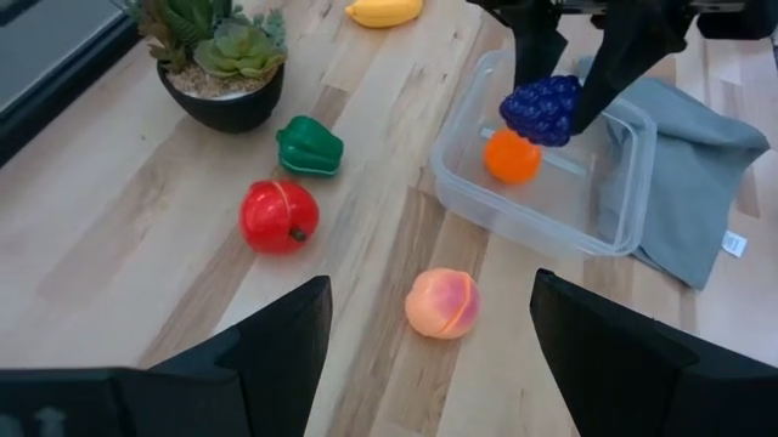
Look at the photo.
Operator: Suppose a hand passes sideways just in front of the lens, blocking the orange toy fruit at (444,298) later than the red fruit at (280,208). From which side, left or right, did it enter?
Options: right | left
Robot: left
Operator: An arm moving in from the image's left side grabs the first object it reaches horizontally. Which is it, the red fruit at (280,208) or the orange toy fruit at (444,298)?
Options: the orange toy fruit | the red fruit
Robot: the red fruit
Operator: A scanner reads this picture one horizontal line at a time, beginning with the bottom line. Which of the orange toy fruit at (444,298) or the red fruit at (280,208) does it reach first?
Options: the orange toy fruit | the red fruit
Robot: the orange toy fruit
